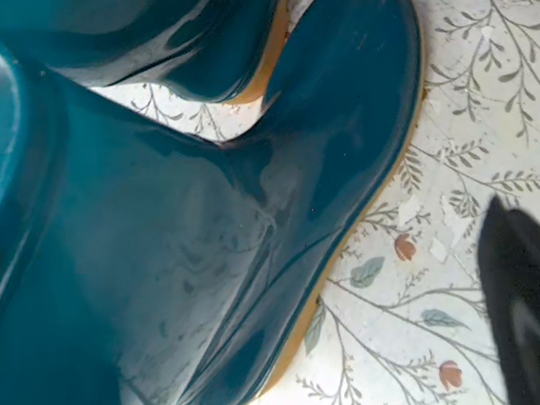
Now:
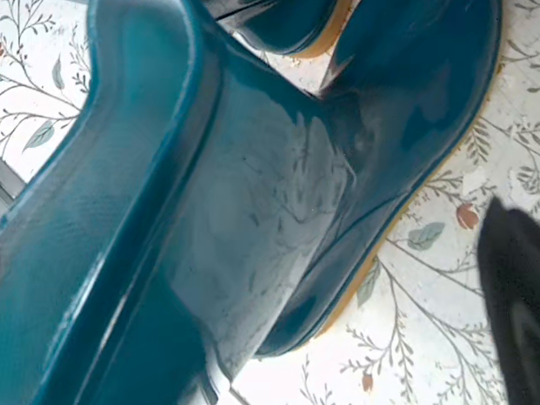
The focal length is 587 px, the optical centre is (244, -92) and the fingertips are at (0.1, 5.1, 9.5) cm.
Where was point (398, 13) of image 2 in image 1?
[319, 50]
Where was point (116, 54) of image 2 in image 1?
out of view
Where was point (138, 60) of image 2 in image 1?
out of view
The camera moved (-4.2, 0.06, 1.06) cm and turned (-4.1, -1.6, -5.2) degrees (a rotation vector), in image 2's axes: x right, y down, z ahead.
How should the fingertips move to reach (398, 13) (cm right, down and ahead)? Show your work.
Match in image 1: (319, 50)
Lens distortion: small
Without the rotation = (319, 50) rotated by (4.1, 1.6, 5.2) degrees = (323, 14)
Shift in x = 323 - 398 = -75 px
Pixels from centre = 323 - 244 = 79 px
Depth = (focal length * move right - pixels from centre * move ahead) / shift = (587 * (-4.2) - 79 * 1.06) / (-75) = (-2465.4 - 83.74) / (-75) = -2549.14 / (-75) = 34.0 cm
Right of the camera ~ 9.0 cm
Down from the camera ~ 5.7 cm
Offset = (right, down, depth) - fingertips = (9.0, 5.7, 34.0) - (0.1, 5.1, 9.5) = (8.9, 0.6, 24.5) cm
Between the fingers? no
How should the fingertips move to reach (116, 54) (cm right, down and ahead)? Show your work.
Match in image 1: out of view, so can't triangulate
Depth ~ 14.5 cm
Right of the camera ~ -3.1 cm
Down from the camera ~ 3.4 cm
Offset = (right, down, depth) - fingertips = (-3.1, 3.4, 14.5) - (0.1, 5.1, 9.5) = (-3.2, -1.7, 5.0) cm
Between the fingers? no
